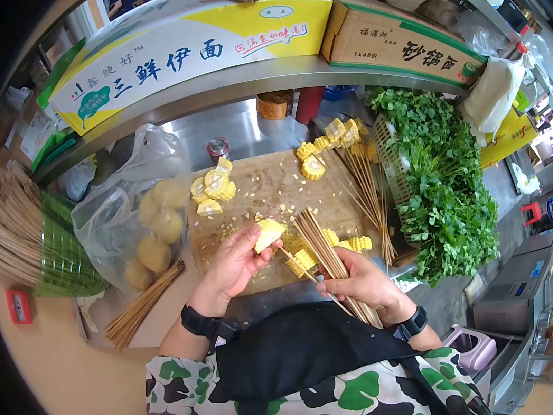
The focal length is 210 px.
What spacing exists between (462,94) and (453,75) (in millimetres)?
147

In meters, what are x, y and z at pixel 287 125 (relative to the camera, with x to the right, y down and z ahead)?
(0.032, -0.268, 0.662)

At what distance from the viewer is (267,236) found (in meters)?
0.310

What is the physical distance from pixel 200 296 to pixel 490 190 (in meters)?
1.311

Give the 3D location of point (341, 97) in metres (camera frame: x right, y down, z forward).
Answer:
(0.230, -0.412, 0.691)

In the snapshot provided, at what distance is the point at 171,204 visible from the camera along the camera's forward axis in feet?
1.439

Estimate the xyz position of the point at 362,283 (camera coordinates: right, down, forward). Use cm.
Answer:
(11.3, 10.2, 25.4)

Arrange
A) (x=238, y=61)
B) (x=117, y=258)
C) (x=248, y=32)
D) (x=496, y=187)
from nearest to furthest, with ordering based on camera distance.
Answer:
(x=248, y=32) → (x=238, y=61) → (x=117, y=258) → (x=496, y=187)

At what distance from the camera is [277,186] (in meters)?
0.536

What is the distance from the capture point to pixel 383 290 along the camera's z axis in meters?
0.244

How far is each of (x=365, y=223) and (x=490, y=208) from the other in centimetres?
41.9

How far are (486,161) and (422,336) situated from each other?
74.6 cm

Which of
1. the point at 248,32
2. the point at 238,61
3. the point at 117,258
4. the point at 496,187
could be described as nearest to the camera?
the point at 248,32

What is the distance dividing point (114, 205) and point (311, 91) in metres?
0.567

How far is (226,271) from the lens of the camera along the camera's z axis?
0.278m

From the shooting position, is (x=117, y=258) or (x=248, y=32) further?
(x=117, y=258)

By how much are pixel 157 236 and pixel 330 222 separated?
0.414 metres

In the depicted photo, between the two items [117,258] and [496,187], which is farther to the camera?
[496,187]

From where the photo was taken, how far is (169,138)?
13.96 inches

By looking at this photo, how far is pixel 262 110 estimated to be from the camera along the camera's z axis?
23.97 inches

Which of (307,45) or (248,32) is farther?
(307,45)

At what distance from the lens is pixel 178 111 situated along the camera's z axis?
348 millimetres

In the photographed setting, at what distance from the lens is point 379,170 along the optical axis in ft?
1.769
